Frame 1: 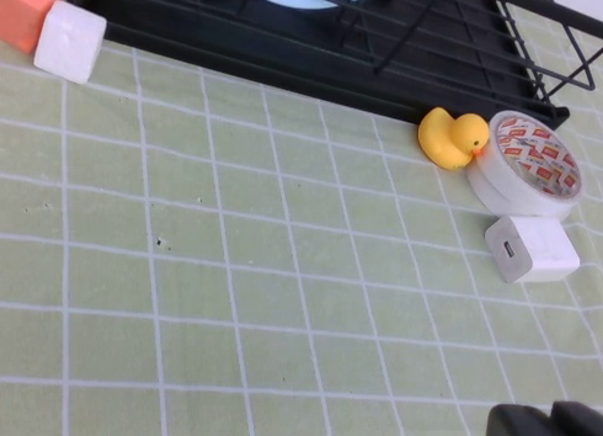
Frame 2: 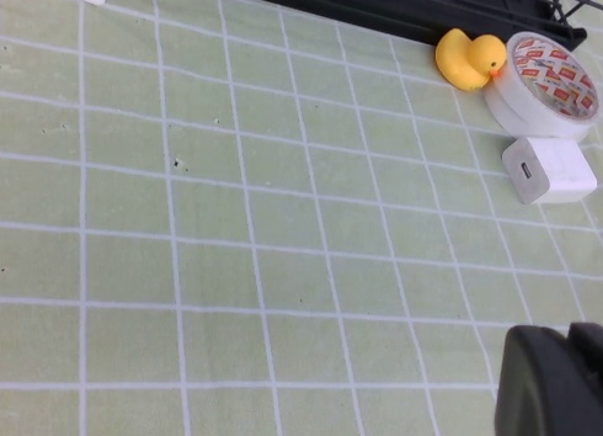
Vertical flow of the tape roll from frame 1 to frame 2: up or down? up
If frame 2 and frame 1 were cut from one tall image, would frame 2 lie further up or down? down
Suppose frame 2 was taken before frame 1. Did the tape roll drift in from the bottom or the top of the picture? the top
